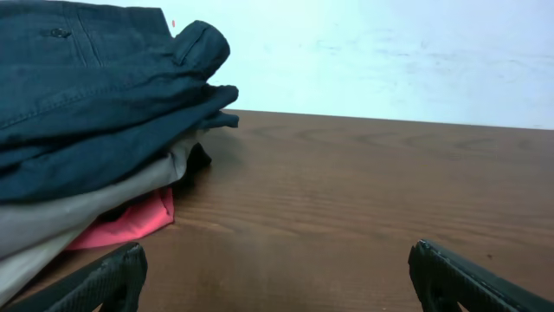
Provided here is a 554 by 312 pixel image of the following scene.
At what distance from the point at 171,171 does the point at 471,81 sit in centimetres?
60.2

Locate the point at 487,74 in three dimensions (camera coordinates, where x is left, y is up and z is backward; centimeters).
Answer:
(-42.0, 16.6, -56.1)

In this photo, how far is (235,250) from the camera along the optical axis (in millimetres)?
297

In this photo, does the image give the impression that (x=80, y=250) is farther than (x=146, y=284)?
Yes

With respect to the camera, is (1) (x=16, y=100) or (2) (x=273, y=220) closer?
(1) (x=16, y=100)

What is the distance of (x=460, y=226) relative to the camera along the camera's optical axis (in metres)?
0.348

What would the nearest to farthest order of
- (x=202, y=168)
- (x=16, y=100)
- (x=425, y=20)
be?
(x=16, y=100) → (x=202, y=168) → (x=425, y=20)

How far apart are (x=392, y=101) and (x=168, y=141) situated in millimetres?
495

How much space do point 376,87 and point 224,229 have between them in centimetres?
43.1

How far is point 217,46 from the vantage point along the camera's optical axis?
0.798ft

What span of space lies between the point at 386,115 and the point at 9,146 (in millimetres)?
598

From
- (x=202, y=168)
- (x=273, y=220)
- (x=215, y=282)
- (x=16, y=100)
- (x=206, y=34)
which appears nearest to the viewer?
(x=16, y=100)

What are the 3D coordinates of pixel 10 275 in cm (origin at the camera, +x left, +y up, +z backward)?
(21.3, -9.4, -22.1)

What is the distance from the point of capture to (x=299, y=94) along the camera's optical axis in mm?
589

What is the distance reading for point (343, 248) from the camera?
1.012ft

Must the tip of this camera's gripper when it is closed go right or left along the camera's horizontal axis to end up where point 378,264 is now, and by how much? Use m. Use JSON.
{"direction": "right", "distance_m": 0.104}

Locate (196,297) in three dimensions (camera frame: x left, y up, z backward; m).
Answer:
(0.075, -0.126, -0.250)

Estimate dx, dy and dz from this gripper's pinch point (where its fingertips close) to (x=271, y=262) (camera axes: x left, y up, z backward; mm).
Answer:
(8, -74, -192)

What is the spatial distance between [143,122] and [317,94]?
415mm

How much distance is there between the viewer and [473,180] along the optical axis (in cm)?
43.5

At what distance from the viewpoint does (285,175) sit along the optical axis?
1.367 ft

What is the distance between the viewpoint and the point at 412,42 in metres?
0.534

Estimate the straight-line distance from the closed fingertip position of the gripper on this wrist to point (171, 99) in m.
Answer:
0.185

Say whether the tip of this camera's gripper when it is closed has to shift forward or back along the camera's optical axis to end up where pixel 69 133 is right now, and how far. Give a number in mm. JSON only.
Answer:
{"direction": "forward", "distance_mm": 105}

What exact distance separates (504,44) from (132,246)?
2.282 feet

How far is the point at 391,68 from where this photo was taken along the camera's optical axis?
0.559 meters

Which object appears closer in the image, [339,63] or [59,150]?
[59,150]
